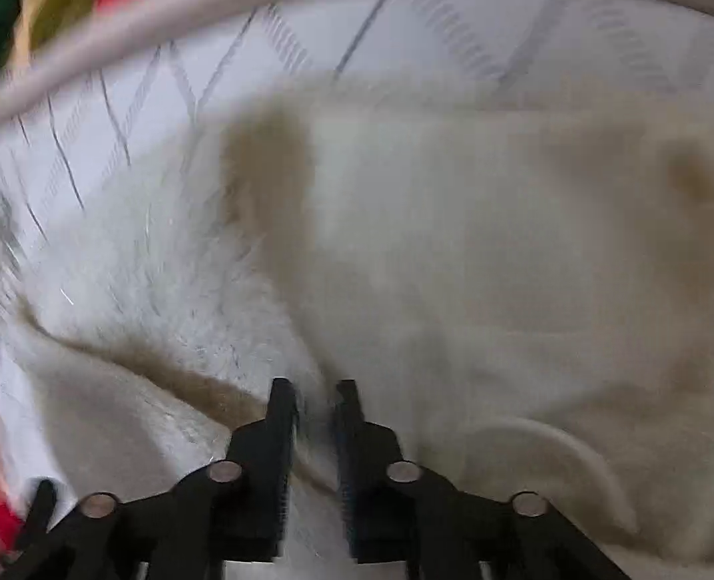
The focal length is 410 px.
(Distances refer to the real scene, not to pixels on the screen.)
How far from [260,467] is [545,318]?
0.267 ft

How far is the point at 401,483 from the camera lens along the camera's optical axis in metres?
0.076

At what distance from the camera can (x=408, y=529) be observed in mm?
69

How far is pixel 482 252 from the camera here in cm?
10.9

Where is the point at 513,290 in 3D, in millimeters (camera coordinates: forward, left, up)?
(107, -43, 0)

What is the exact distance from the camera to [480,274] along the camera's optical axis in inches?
4.31

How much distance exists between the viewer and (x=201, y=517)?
63 mm

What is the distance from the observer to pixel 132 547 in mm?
58

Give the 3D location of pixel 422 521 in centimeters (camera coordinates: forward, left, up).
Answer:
(6.7, -1.3, -4.2)

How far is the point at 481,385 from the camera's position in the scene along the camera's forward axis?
10.7 cm

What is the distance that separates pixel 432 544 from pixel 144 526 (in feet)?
0.174

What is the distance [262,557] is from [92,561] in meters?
0.032

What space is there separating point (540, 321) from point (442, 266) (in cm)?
3.1

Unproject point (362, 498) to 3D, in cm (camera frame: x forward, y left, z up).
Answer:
(7.6, -0.2, -4.2)

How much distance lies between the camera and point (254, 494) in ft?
0.248

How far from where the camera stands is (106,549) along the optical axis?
51 millimetres
